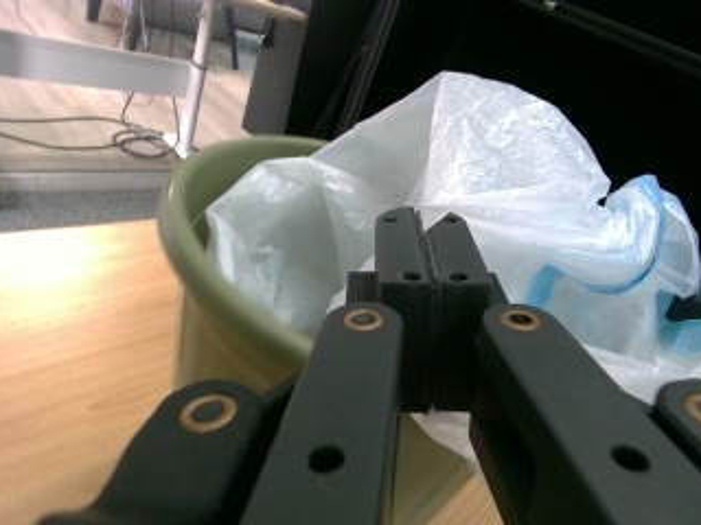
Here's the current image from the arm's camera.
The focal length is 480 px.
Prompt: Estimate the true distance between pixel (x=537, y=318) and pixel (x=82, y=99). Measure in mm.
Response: Looks like 2602 millimetres.

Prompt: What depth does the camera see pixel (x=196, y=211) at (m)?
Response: It's about 0.215 metres away.

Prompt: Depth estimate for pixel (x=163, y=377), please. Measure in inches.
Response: Its depth is about 14.3 inches.

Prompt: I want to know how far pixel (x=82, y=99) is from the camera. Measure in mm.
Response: I'd say 2238 millimetres.

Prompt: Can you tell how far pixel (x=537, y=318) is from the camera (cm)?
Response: Approximately 7.5 centimetres.

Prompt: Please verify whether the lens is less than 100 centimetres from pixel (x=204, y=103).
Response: No.

